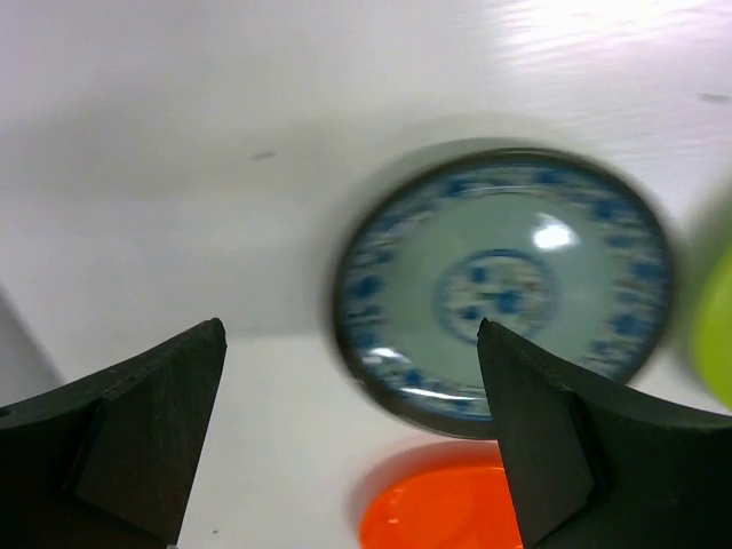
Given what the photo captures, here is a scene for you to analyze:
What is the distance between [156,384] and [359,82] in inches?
4.94

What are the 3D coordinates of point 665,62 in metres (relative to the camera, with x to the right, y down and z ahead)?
(0.104, -0.075, 0.157)

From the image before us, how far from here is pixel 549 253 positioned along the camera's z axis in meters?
0.193

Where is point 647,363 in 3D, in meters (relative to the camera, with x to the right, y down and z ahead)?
(0.128, 0.041, 0.205)

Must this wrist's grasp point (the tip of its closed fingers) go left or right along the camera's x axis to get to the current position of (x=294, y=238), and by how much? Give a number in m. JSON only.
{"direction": "left", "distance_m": 0.027}

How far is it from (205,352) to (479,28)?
14.2 centimetres

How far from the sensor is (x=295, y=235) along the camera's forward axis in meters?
0.200

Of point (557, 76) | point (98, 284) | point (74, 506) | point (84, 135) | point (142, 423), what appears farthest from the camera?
point (98, 284)

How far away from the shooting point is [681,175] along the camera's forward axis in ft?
0.577

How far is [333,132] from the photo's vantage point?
0.580 ft

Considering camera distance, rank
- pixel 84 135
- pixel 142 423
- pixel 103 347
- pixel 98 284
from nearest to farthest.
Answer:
pixel 142 423, pixel 84 135, pixel 98 284, pixel 103 347

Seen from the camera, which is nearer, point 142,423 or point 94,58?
point 142,423

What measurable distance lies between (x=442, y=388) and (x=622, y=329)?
0.295 ft

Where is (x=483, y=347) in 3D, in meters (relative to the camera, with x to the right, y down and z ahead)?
(0.037, 0.023, 0.145)

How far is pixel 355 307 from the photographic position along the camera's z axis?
8.10 inches

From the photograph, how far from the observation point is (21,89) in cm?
17.7

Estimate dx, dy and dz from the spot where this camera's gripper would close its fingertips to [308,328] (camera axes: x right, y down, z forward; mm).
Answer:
(-25, 9, 77)

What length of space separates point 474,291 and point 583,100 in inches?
3.48

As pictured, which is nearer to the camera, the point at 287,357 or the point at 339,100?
the point at 339,100

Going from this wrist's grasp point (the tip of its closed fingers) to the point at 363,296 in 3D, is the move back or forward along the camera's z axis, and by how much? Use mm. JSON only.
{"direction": "forward", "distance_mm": 55}

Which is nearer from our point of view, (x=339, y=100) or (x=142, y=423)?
(x=142, y=423)

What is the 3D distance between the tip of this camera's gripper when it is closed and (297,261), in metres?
0.068

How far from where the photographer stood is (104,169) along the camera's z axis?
0.191 metres

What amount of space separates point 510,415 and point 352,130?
0.119 metres

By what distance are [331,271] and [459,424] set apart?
0.107 m

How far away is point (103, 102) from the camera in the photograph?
0.177 meters

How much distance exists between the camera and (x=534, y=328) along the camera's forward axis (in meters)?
0.213
